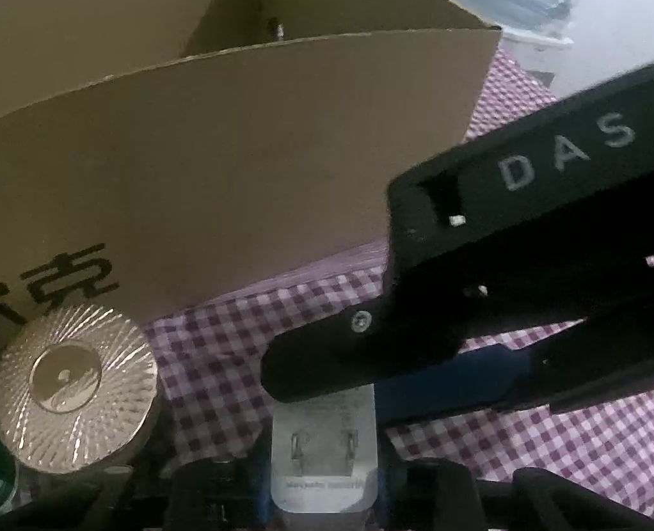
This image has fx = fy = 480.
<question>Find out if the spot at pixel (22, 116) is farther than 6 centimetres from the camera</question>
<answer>Yes.</answer>
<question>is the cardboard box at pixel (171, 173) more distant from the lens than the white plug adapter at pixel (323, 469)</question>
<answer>Yes.</answer>
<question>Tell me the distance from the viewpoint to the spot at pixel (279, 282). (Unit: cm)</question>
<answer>~21.2 centimetres.</answer>
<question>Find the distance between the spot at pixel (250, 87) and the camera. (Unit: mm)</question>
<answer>~129 millimetres.</answer>
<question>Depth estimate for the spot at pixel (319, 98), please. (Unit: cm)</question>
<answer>~14.5 centimetres.</answer>
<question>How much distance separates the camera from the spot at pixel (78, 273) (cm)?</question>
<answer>~14.4 centimetres.</answer>
